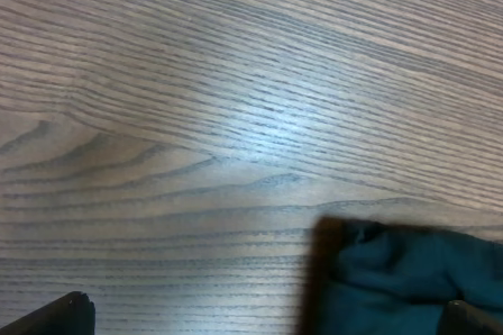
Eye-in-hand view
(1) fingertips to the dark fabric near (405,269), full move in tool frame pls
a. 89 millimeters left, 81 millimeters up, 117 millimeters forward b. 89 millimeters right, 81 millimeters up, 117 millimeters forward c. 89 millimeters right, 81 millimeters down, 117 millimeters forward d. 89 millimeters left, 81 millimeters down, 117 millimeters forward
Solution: c
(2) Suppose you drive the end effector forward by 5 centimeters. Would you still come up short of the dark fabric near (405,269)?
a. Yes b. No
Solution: a
